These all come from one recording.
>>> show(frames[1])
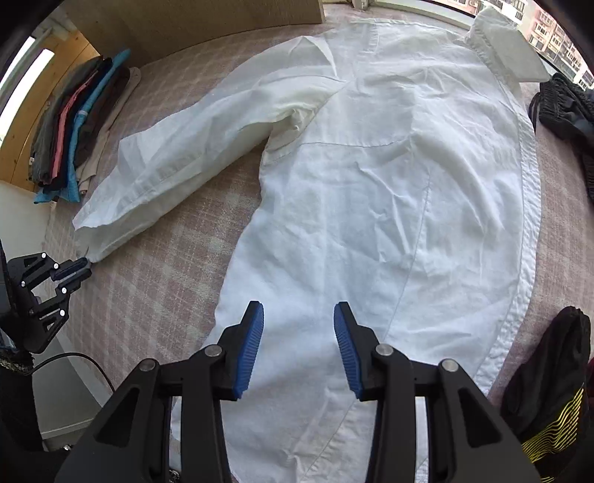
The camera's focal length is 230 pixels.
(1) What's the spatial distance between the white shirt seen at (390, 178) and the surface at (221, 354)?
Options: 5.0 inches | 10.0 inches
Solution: 5.0 inches
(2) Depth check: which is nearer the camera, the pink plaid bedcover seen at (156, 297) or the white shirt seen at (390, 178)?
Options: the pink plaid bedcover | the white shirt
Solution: the white shirt
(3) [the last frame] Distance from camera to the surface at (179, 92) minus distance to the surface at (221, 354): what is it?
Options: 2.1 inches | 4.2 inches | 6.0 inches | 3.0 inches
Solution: 6.0 inches
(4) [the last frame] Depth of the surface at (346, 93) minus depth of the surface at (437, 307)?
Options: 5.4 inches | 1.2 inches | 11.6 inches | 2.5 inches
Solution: 1.2 inches
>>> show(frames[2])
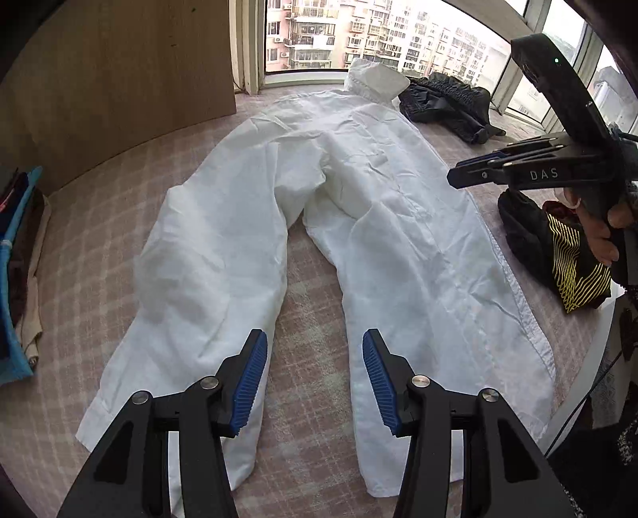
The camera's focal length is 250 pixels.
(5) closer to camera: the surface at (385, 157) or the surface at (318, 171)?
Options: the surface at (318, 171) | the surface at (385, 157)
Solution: the surface at (318, 171)
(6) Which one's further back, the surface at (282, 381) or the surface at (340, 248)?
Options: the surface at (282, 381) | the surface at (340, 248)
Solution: the surface at (340, 248)
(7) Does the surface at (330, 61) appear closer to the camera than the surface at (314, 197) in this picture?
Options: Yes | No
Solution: No
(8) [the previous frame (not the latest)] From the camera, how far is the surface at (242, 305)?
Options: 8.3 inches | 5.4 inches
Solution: 5.4 inches
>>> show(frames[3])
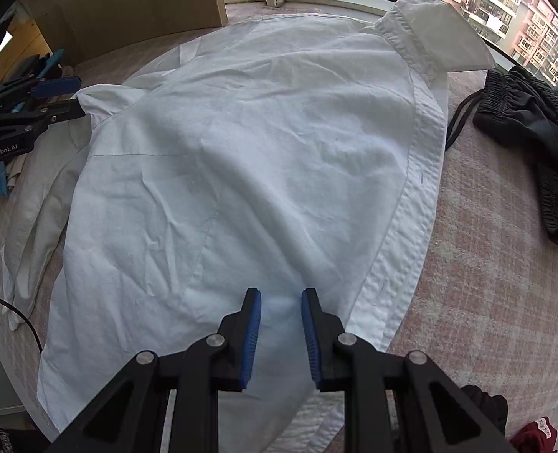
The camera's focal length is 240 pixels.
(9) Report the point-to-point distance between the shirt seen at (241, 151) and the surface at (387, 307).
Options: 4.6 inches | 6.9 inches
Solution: 4.6 inches
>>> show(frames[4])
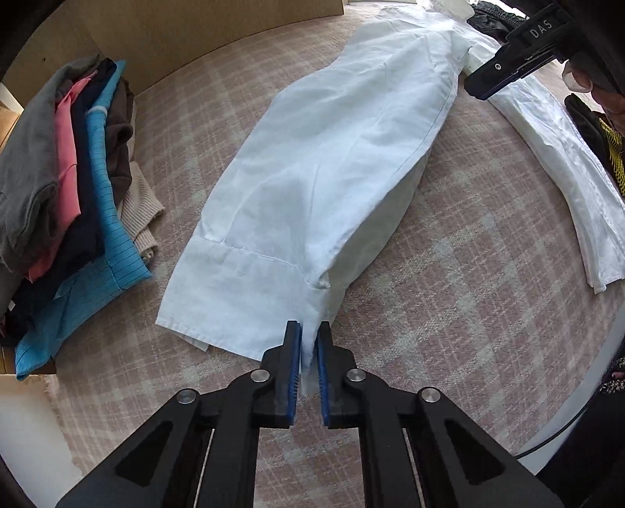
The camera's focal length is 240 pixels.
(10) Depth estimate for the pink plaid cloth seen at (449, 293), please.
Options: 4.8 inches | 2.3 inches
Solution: 4.8 inches
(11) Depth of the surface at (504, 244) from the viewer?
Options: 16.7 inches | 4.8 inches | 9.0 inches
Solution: 4.8 inches
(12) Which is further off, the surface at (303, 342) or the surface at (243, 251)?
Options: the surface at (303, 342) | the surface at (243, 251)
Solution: the surface at (243, 251)
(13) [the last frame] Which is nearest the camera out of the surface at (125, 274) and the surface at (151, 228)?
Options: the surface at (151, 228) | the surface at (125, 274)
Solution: the surface at (125, 274)
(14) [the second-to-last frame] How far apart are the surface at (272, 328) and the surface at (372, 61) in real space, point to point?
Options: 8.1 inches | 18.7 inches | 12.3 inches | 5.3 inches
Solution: 8.1 inches
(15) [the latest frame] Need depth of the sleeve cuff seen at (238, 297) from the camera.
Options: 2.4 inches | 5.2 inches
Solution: 5.2 inches
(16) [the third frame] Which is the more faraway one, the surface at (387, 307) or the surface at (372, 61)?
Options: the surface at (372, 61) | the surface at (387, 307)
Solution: the surface at (372, 61)
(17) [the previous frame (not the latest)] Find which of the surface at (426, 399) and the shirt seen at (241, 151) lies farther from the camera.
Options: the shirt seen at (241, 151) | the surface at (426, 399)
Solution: the shirt seen at (241, 151)
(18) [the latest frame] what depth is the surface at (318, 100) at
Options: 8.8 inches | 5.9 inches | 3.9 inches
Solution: 5.9 inches
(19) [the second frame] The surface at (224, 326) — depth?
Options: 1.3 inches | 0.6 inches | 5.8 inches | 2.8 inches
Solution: 5.8 inches
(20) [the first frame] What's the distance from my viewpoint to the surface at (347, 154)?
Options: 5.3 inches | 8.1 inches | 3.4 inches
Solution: 5.3 inches
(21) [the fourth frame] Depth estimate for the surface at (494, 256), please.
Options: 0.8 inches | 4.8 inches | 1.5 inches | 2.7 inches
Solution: 4.8 inches
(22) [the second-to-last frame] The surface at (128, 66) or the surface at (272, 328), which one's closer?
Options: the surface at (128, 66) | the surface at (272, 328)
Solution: the surface at (272, 328)
